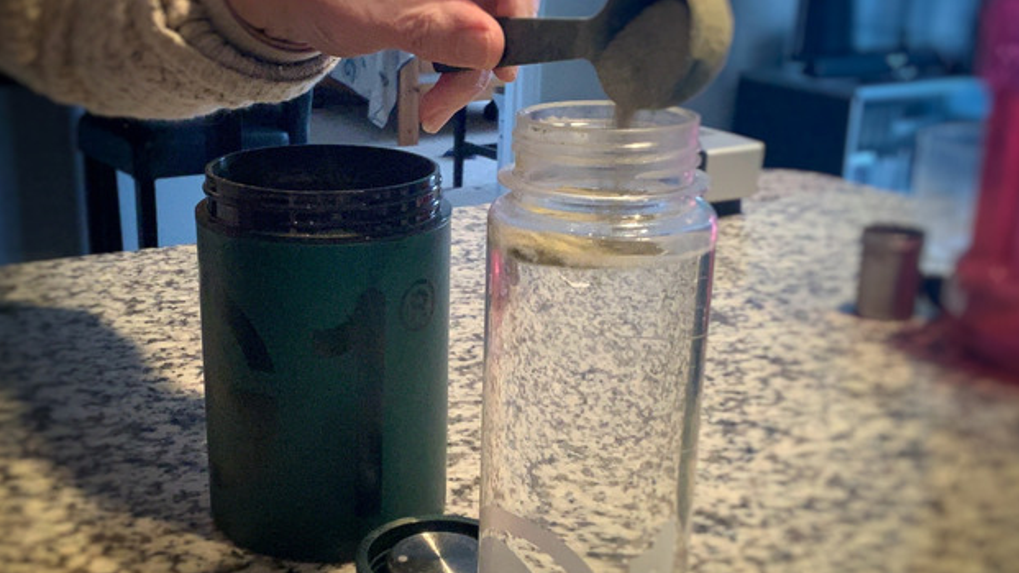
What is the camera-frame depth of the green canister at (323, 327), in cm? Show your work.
Edge pixels: (321, 143), (321, 563)
True size parallel to the image plane ≈ 22.3 cm
Size in pixels = 563 - 143 = 420 px
Focal length ≈ 1100 px
Distance from the camera = focal length · true size / size in pixels = 1100 · 22.3 / 420 = 58.4 cm
